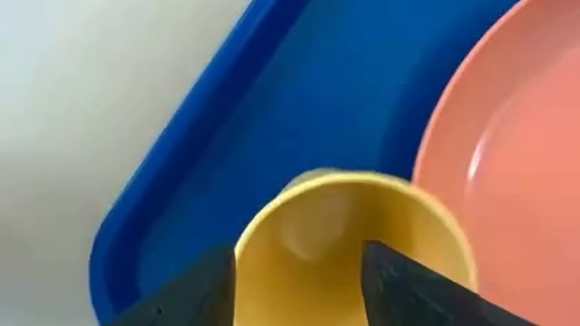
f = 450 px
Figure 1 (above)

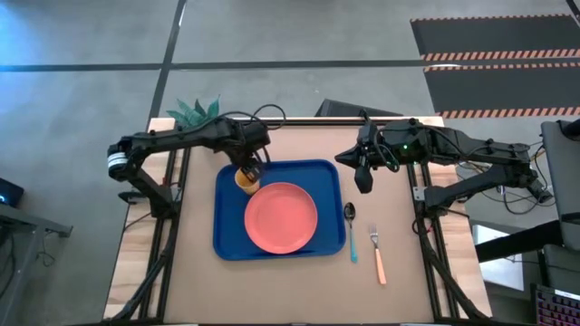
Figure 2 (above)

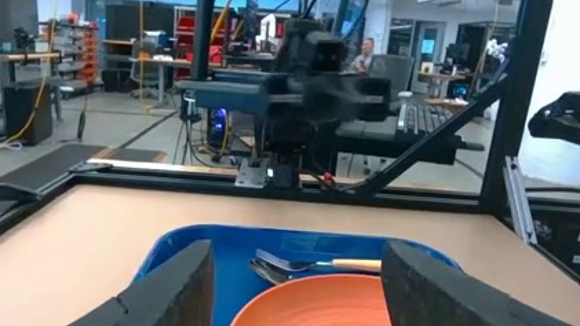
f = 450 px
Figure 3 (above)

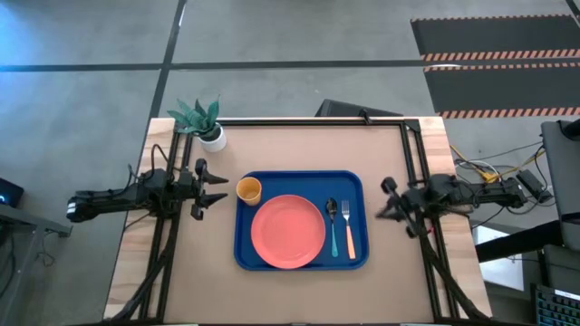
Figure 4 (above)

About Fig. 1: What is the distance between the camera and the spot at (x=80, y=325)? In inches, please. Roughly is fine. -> 11 in.
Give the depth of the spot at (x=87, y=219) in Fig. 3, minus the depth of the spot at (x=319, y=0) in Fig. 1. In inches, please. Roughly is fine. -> 16 in.
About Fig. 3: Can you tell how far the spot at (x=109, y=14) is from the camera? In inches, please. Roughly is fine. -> 219 in.
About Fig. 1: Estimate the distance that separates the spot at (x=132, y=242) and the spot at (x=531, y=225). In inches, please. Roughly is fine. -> 9 in.
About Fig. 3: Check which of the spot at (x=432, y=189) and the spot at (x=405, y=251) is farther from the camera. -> The spot at (x=432, y=189).
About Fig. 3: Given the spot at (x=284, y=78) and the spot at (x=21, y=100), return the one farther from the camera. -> The spot at (x=21, y=100).
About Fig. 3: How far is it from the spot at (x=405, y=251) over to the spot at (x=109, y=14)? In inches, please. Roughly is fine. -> 245 in.
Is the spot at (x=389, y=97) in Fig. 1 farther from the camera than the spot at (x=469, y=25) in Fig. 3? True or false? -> False.
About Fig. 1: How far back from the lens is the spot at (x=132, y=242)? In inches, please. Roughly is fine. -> 10 in.
